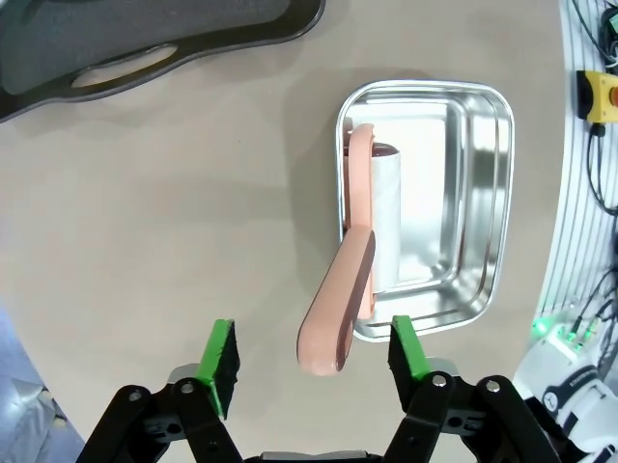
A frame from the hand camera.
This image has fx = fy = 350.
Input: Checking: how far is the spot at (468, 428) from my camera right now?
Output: Estimated at 92 millimeters.
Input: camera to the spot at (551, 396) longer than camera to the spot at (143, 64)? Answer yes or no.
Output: Yes
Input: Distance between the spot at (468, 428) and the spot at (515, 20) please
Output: Just about 310 millimeters.
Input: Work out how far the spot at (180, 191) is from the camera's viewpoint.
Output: Somewhere near 254 millimeters.
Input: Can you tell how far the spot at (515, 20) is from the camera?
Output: The spot at (515, 20) sits about 225 millimeters away.
